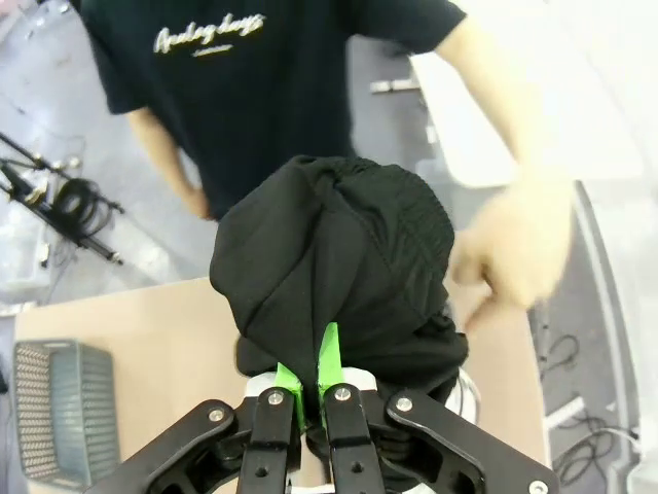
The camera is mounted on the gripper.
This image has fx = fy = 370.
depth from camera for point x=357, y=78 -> 1.975m
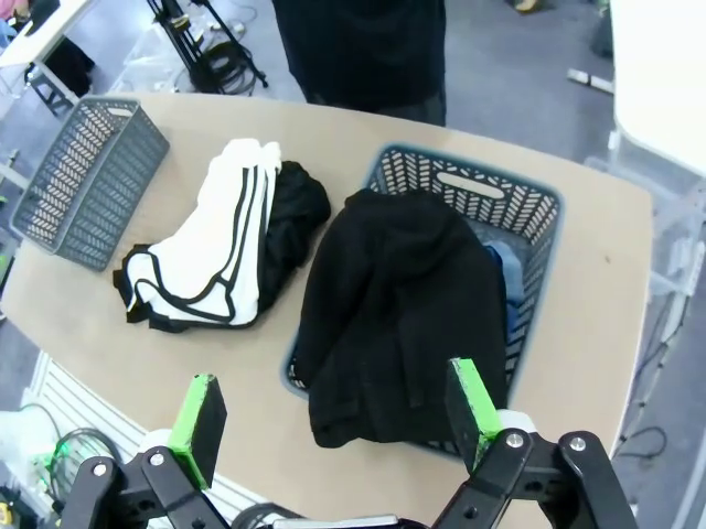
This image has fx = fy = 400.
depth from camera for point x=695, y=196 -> 0.671m
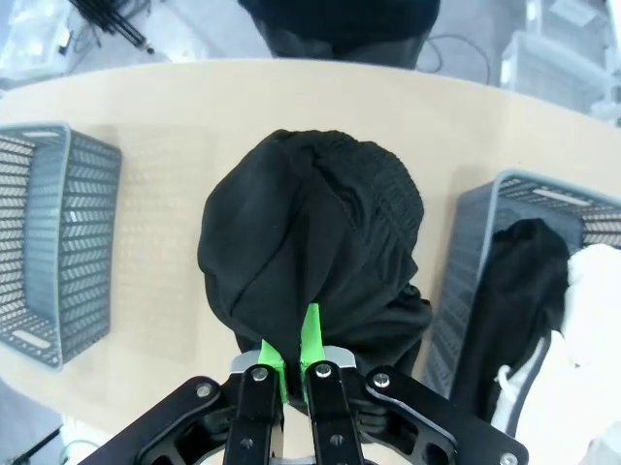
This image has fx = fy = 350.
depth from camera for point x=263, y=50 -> 1.254m
